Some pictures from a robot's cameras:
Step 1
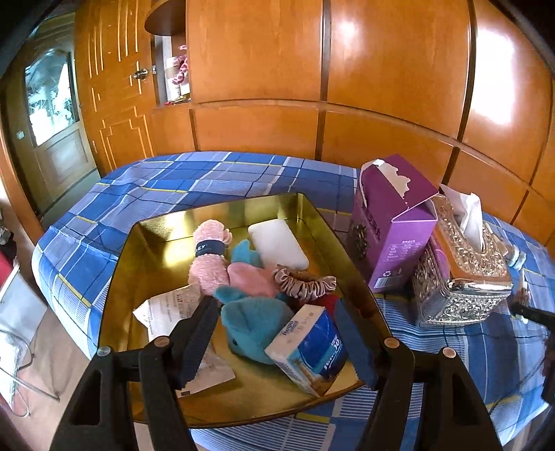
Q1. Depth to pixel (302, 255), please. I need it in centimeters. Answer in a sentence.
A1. I'd say 26.8 centimeters.

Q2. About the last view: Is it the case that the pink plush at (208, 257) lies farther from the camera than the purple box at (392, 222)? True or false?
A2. True.

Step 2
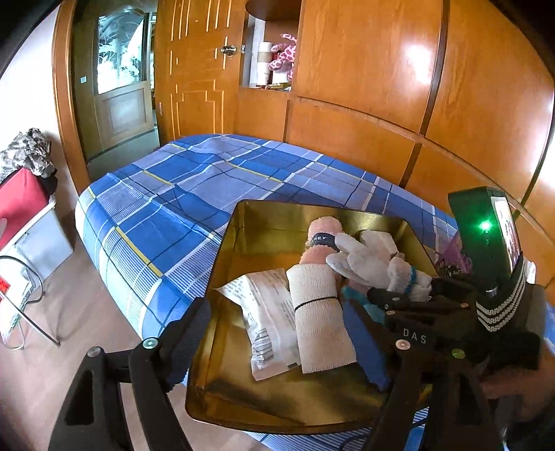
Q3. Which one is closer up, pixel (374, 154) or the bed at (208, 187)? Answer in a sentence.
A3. The bed at (208, 187) is nearer the lens.

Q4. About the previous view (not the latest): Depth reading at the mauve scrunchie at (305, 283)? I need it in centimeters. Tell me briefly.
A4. Around 19.8 centimeters.

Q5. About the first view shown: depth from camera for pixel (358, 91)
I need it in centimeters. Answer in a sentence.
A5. It's roughly 38.1 centimeters from the lens.

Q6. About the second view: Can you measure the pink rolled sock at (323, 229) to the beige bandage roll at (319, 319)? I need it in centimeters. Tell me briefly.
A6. 14.2 centimeters or so.

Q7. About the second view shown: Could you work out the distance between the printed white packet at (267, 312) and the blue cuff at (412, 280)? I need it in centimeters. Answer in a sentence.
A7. That's roughly 14.0 centimeters.

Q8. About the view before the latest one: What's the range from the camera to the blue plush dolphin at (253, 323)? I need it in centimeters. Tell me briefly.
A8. 15.5 centimeters or so.

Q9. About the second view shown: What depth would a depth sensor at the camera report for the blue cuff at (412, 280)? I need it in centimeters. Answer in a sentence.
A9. The depth is 17.1 centimeters.

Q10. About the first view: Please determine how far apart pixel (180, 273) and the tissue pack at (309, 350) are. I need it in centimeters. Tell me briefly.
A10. 21.0 centimeters

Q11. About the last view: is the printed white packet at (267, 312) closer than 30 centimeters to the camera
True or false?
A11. True.

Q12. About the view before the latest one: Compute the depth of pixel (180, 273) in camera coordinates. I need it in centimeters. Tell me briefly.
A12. Depth: 27.3 centimeters.

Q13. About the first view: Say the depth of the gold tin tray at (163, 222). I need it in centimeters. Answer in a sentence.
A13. I'd estimate 29.3 centimeters.

